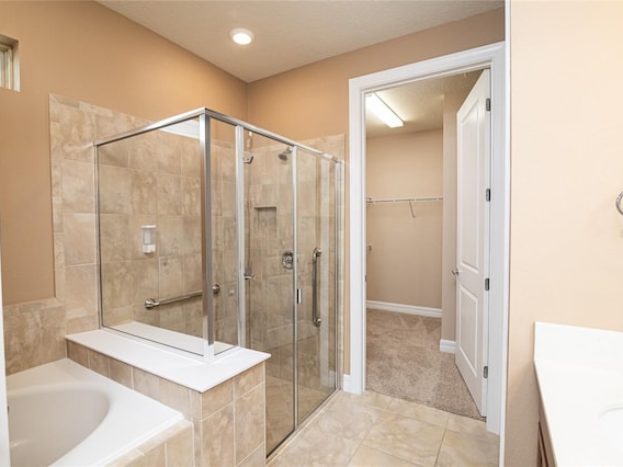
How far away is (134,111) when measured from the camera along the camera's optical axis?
2.06 meters

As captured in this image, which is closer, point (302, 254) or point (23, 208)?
point (23, 208)

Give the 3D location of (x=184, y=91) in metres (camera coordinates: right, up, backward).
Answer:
(-0.98, 1.10, -2.38)

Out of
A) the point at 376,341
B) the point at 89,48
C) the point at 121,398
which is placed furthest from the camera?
the point at 376,341

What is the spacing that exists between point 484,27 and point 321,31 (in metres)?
1.05

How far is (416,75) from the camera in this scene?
7.14 ft

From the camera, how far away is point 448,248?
3106 mm

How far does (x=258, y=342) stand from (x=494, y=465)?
1520 millimetres

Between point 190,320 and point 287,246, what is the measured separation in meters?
0.84

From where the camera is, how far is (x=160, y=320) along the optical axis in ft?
6.90

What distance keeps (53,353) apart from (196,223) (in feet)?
3.47

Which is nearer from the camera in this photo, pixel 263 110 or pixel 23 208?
pixel 23 208

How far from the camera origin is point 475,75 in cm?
265

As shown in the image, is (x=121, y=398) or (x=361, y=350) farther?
(x=361, y=350)

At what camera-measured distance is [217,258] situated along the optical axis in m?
1.62

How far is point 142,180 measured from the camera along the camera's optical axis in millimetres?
2039

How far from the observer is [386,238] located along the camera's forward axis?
15.7 feet

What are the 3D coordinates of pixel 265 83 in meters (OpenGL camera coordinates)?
(-0.42, 1.37, -2.83)

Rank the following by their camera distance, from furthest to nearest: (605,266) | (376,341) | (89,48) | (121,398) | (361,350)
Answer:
(376,341)
(361,350)
(89,48)
(121,398)
(605,266)

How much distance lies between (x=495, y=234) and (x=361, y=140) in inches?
45.0

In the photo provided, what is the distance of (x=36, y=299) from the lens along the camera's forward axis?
5.41 feet

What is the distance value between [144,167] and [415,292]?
392 cm

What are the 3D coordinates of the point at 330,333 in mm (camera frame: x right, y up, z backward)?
(155, -808, -2475)
